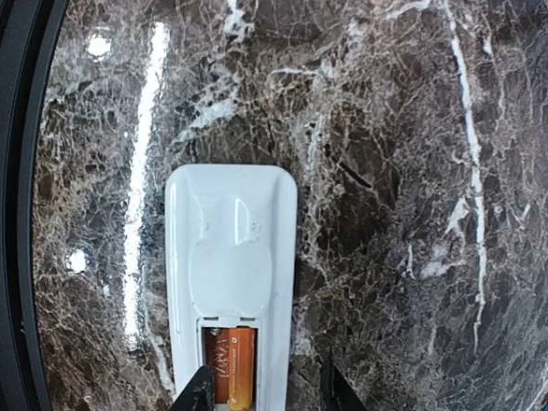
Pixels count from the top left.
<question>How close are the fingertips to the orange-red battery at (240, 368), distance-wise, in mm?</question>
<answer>~28 millimetres</answer>
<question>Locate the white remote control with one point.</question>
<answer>(230, 273)</answer>
